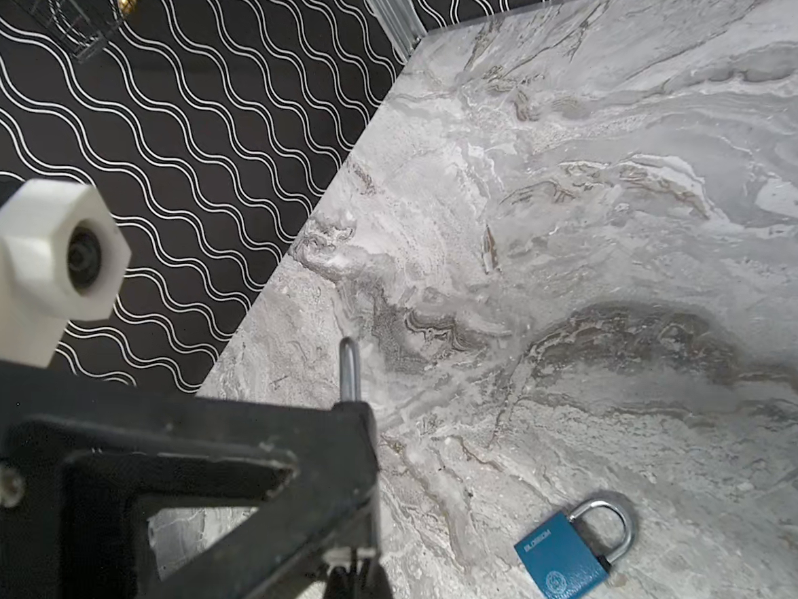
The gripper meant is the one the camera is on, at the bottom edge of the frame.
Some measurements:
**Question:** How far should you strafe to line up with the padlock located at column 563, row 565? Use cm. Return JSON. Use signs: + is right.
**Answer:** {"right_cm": 11.4}

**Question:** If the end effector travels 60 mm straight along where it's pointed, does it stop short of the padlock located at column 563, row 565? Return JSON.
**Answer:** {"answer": true}

